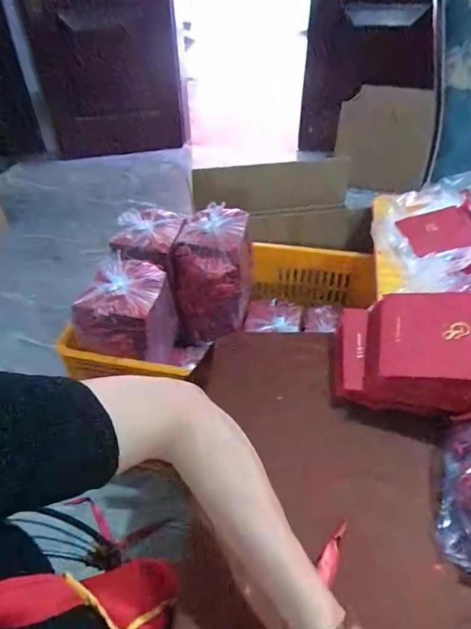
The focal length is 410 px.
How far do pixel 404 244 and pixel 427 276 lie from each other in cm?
9.5

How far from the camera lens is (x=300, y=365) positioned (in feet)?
2.027

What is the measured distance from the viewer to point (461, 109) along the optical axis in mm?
1075

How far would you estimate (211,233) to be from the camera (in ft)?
3.129

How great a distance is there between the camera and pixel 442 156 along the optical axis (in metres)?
1.165

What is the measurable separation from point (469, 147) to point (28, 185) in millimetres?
2328

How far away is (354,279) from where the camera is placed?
3.728 feet

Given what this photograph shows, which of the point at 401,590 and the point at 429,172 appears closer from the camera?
the point at 401,590

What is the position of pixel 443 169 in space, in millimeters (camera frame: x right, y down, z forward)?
(603, -421, 1188)

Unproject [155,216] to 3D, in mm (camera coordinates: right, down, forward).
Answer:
(-197, -240, 1008)

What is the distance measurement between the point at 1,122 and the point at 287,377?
260.6 cm

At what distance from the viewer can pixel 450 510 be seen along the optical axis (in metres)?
0.430

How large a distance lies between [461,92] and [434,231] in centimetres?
39.2

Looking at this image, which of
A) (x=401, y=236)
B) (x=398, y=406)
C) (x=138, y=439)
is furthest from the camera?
(x=401, y=236)

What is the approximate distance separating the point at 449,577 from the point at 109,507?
2.625 feet

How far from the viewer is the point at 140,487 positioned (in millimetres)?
1006

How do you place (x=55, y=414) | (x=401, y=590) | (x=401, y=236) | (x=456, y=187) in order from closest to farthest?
(x=55, y=414), (x=401, y=590), (x=401, y=236), (x=456, y=187)

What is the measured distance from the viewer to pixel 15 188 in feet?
8.109

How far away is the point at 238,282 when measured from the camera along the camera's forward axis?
3.179ft

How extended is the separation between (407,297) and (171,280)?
0.555 meters

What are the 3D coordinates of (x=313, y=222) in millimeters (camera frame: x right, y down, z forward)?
(233, -272, 1219)

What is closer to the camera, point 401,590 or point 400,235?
point 401,590

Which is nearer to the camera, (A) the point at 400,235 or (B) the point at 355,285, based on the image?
(A) the point at 400,235
